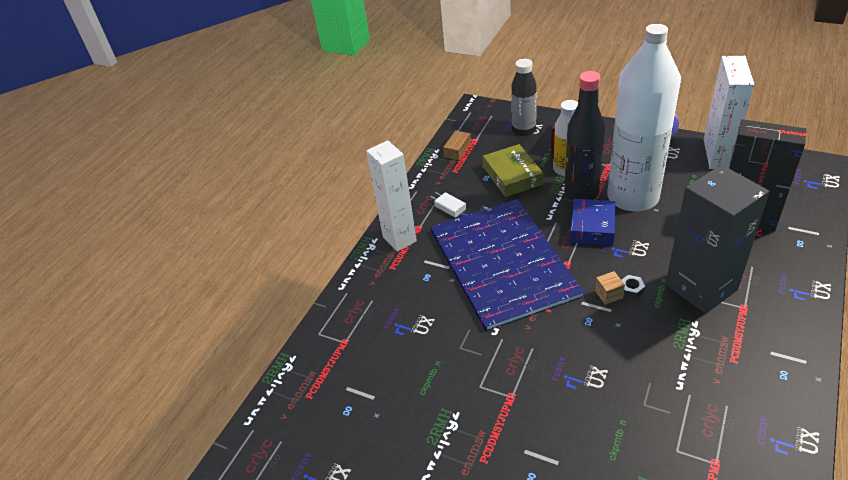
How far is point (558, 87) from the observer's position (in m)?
2.858

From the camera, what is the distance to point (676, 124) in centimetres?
127.3

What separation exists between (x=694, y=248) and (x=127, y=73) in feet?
10.016

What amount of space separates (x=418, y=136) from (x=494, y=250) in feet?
5.386

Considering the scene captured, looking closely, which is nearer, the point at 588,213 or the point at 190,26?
the point at 588,213

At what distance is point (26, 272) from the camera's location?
2.377 meters

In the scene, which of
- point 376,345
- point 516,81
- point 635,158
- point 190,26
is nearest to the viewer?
point 376,345

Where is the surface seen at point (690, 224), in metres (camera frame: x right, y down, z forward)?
(0.363, -0.021, 0.949)

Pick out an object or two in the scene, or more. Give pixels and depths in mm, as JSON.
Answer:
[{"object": "block", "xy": [609, 287], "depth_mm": 1026}, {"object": "plug", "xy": [449, 204], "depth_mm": 1216}]

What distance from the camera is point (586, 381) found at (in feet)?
3.119

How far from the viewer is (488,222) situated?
3.869 ft

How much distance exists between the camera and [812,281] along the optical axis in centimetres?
103.4

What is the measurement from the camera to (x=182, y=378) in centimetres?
198.9

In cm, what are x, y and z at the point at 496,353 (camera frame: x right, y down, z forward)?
(10.4, 16.3, 99.9)

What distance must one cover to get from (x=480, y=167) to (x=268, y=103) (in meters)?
1.911

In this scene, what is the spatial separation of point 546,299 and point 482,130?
464 millimetres

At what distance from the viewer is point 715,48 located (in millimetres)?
2950

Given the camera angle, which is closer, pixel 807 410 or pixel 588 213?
pixel 807 410
